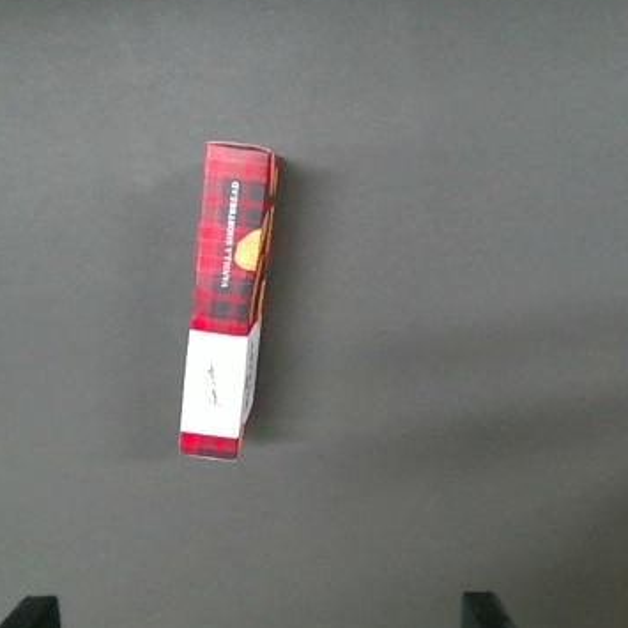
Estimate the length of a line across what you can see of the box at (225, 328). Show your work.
True size ≈ 20.9 cm
Edge pixels: (213, 456), (243, 145)
Size in the image = sqrt((243 - 213)^2 + (456 - 145)^2) = 312 px
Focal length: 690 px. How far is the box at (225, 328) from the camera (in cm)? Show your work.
Depth = focal length * true size / size in the image = 690 * 20.9 / 312 = 46.2 cm
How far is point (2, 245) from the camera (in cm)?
54.6
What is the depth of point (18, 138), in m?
0.52
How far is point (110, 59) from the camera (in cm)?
50.8
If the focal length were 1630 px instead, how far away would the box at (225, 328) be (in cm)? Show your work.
Depth = focal length * true size / size in the image = 1630 * 20.9 / 312 = 109.2 cm
